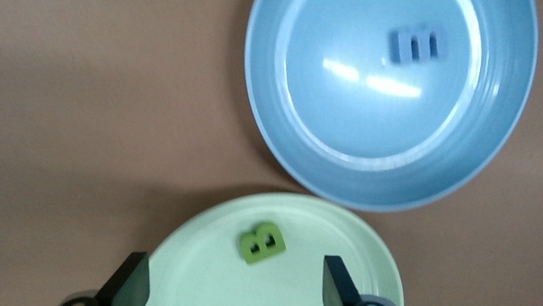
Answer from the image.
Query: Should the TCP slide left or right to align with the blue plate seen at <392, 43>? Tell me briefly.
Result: Right.
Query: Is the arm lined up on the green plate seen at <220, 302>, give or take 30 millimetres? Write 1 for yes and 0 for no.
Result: 0
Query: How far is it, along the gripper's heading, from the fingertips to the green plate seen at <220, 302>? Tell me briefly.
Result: About 82 millimetres.
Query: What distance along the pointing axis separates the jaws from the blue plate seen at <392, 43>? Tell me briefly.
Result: Estimated 84 millimetres.
